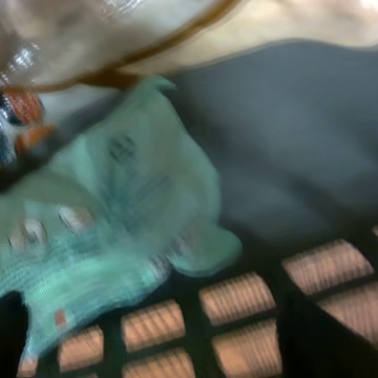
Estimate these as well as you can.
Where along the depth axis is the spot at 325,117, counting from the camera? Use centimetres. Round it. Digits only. 14
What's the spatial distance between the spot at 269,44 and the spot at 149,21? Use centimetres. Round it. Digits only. 5
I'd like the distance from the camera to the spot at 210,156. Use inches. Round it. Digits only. 5
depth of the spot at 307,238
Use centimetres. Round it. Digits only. 15
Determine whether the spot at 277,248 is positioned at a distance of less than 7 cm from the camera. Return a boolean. false
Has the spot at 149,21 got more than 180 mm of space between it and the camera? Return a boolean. false
